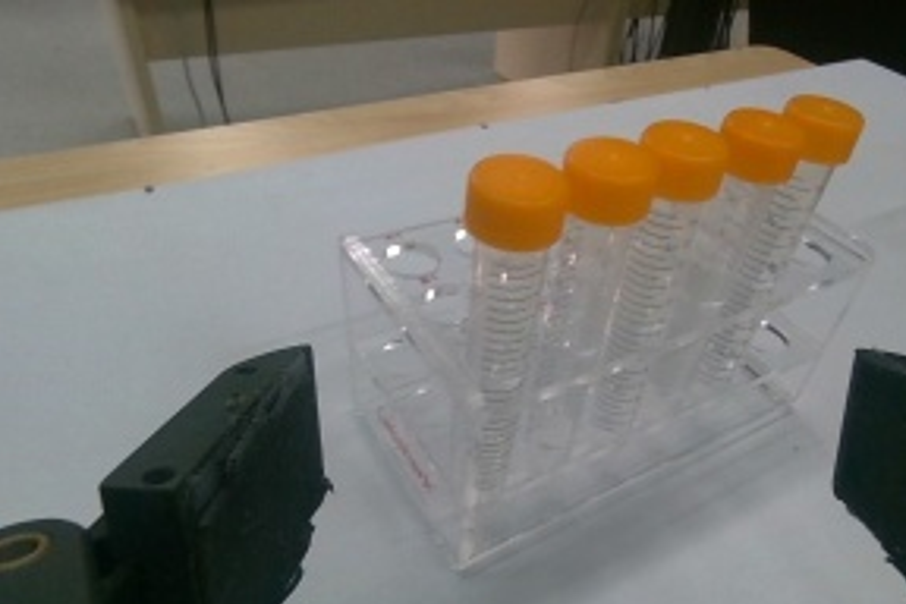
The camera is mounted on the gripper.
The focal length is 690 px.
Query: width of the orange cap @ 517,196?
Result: 20mm.
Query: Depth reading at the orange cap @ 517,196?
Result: 133mm.
